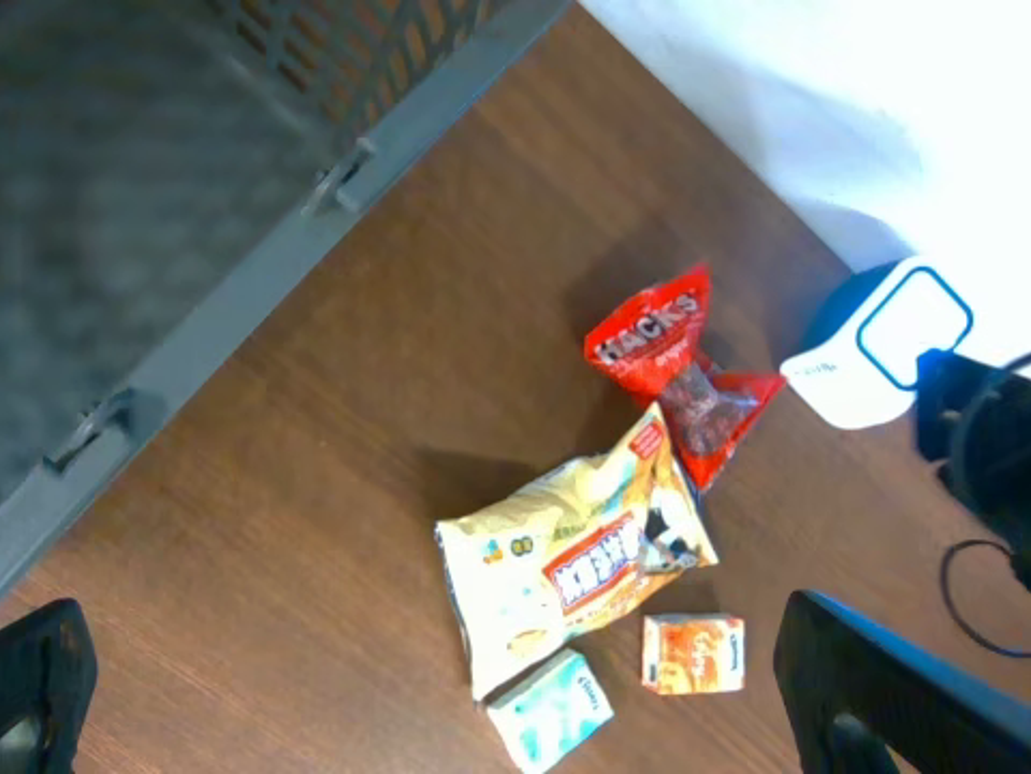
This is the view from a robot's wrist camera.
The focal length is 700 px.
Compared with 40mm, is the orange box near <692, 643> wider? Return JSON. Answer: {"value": true}
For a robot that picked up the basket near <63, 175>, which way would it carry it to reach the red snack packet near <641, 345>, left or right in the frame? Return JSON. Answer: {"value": "right"}
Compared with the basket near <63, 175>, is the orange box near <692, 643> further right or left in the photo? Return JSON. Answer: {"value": "right"}
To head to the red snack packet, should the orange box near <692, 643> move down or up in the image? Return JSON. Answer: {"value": "up"}
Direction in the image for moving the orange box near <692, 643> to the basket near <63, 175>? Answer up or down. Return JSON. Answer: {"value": "up"}
